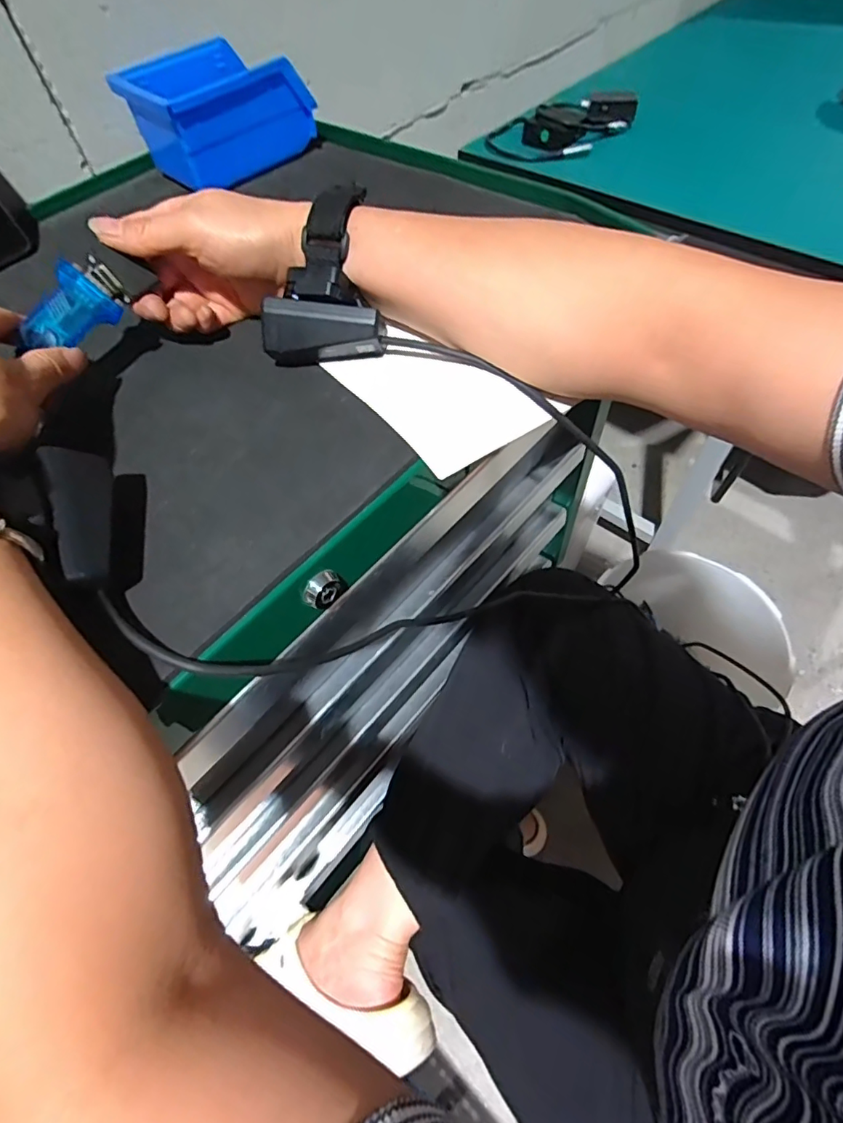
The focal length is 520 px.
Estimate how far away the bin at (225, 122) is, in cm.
46.8
